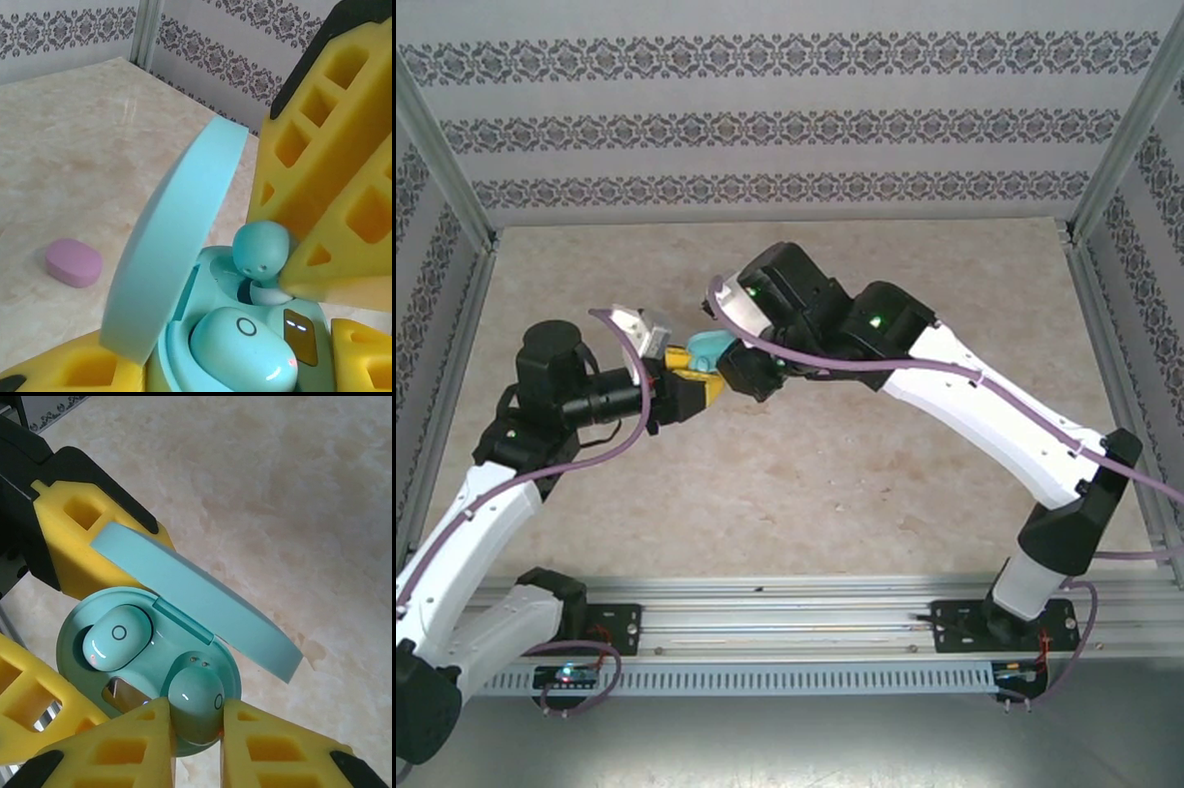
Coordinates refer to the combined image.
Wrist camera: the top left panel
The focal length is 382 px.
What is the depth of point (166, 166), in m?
0.606
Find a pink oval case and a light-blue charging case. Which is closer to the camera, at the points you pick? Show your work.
Pink oval case: pixel (73, 262), depth ≈ 39.2 cm
Light-blue charging case: pixel (171, 245), depth ≈ 6.1 cm
Comparison: 6.1 < 39.2
Answer: light-blue charging case
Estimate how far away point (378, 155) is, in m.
0.080
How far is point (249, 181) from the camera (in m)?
0.654
